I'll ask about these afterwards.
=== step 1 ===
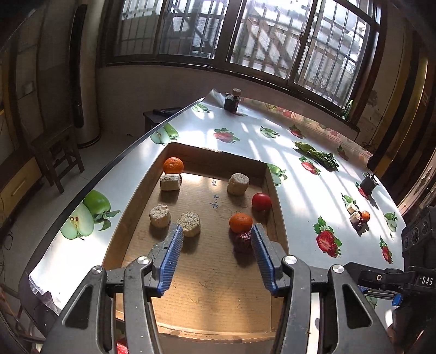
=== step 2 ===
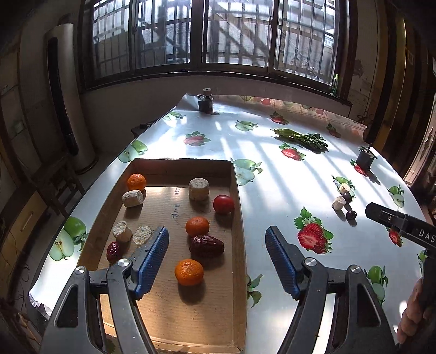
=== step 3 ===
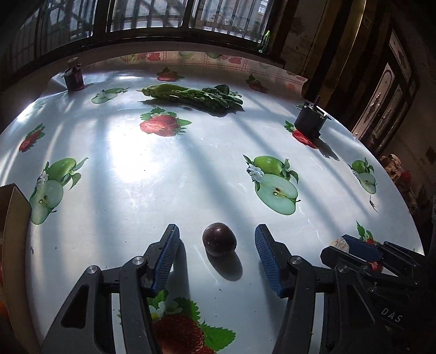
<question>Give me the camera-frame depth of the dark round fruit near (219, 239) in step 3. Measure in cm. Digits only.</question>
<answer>10.8</answer>
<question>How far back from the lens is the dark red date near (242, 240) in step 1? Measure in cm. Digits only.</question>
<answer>20.3</answer>
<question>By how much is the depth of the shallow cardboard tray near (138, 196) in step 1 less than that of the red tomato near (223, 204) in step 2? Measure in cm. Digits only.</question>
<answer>3.4</answer>
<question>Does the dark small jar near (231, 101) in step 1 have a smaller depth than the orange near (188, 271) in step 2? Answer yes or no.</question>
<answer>No</answer>
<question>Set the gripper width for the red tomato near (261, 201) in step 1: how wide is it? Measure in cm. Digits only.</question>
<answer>3.2</answer>
